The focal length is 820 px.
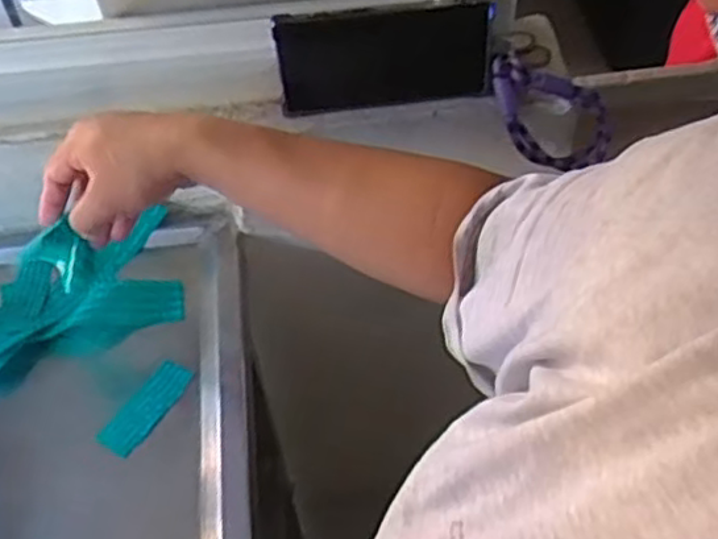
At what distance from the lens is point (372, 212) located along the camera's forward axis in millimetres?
475

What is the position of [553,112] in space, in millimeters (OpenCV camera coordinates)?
(160, -129, 666)

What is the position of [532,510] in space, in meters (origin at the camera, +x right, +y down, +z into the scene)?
(0.052, 0.072, 0.244)

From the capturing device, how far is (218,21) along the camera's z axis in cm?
65.6

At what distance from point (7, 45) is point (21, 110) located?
0.166 feet

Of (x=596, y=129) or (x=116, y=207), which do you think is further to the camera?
(x=596, y=129)

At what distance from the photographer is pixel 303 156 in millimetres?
512

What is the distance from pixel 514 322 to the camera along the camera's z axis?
1.127 feet

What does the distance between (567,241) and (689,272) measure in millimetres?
85

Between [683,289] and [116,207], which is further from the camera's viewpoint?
[116,207]

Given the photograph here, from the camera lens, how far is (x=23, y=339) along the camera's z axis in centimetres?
66.1

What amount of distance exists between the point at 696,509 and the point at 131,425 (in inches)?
19.90

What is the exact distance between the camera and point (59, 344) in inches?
26.68

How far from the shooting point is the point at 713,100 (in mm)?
830

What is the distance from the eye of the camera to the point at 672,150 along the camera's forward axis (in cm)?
28.2

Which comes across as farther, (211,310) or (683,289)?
(211,310)

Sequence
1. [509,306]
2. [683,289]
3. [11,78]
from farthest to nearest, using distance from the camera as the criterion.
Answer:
1. [11,78]
2. [509,306]
3. [683,289]

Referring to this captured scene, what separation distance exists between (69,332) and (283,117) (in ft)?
0.81

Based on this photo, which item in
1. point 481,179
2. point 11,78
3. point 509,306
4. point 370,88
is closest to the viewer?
point 509,306

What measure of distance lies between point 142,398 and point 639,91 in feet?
1.85

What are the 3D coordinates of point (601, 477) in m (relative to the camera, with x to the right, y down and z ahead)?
(0.070, 0.060, 0.233)

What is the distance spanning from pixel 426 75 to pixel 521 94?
370 mm

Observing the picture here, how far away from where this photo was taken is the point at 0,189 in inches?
27.66
